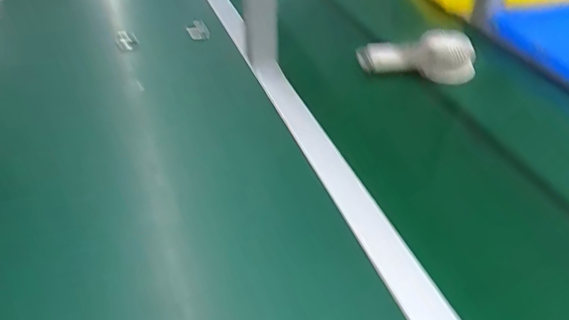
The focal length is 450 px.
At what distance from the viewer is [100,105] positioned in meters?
1.029

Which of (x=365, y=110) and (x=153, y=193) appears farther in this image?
(x=153, y=193)

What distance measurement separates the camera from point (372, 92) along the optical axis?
74.9cm

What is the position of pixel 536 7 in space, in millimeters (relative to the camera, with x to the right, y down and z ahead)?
(470, -284, 818)

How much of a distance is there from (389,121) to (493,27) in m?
0.252

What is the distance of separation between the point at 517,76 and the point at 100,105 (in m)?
0.889

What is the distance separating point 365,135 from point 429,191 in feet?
0.711

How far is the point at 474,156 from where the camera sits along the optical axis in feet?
2.944

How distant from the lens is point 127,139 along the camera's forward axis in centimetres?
108.7

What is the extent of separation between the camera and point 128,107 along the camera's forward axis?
0.960 meters

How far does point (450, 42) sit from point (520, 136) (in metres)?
0.327

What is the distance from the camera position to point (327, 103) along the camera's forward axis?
741 mm

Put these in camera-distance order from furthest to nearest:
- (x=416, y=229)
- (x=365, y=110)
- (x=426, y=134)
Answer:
(x=416, y=229)
(x=426, y=134)
(x=365, y=110)

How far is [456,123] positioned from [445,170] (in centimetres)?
10.8

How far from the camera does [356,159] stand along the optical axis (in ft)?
2.811

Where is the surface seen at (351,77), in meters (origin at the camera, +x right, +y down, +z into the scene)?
(0.108, -0.133, 0.712)

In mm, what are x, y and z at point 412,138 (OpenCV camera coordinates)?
(247, -40, 853)

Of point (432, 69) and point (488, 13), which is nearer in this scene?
point (432, 69)

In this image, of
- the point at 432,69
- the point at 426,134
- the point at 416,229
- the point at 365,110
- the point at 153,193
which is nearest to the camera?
the point at 432,69

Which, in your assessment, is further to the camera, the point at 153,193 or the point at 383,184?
the point at 153,193

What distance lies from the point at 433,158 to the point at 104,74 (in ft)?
2.229

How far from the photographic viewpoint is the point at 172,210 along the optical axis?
1.189 meters

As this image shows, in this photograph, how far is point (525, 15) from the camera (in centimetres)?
80.4
